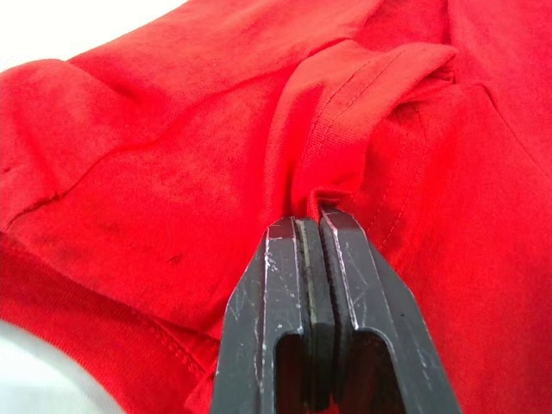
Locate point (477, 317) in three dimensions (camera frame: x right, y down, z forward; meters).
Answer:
(0.056, 0.031, 0.093)

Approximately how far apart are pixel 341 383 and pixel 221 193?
0.060m

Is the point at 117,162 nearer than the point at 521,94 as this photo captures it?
Yes

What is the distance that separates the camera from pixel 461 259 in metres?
0.101

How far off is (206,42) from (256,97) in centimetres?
3.0

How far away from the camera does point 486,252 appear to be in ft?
0.337

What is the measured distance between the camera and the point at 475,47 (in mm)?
140

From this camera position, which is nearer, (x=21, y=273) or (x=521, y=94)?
(x=21, y=273)

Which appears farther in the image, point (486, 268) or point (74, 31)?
point (74, 31)

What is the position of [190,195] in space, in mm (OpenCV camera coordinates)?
(-25, -3, 99)

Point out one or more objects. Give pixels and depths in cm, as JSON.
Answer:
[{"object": "t-shirt", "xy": [172, 172], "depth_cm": 10.1}]

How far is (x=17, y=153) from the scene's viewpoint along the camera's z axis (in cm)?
8.7

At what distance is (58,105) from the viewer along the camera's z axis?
0.095 m

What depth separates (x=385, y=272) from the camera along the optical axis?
6.5 centimetres

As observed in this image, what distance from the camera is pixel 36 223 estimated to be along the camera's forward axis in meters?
0.081

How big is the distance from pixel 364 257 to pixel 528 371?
6.6cm

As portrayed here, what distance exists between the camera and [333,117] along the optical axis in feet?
0.308

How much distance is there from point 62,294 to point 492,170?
137 millimetres
